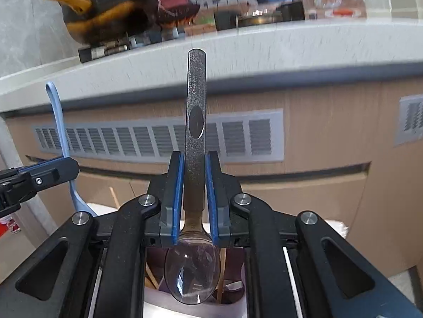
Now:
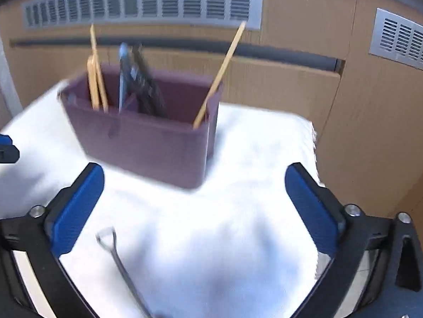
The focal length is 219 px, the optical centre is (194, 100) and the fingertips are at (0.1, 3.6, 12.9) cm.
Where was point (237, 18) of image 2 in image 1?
[259, 153]
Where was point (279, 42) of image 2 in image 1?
[304, 166]
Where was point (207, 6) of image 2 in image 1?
[226, 146]
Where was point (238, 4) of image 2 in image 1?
[259, 139]
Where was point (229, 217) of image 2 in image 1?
out of view
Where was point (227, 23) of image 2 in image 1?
[250, 158]
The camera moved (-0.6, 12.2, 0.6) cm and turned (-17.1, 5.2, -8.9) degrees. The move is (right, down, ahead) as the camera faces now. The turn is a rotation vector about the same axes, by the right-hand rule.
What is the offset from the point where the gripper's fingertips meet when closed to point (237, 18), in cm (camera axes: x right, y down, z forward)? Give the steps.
Same point in image 1: (259, 153)
Lens distortion: too large to triangulate
Depth ≈ 31.9 cm
Right of the camera ≈ 6.8 cm
Down from the camera ≈ -12.7 cm
From the fingertips = (right, down, depth) - fingertips = (6.8, -12.7, 31.9) - (0.1, 3.6, 12.9) = (6.7, -16.3, 19.0) cm
Would the fingertips close on that exact spot? no
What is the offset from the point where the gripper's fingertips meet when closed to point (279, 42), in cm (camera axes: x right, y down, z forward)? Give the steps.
Same point in image 1: (304, 166)
Lens distortion: too large to triangulate
Depth ≈ 31.8 cm
Right of the camera ≈ 13.5 cm
Down from the camera ≈ -9.1 cm
From the fingertips = (right, down, depth) - fingertips = (13.5, -9.1, 31.8) - (0.1, 3.6, 12.9) = (13.4, -12.7, 18.9) cm
Would the fingertips close on that exact spot? no
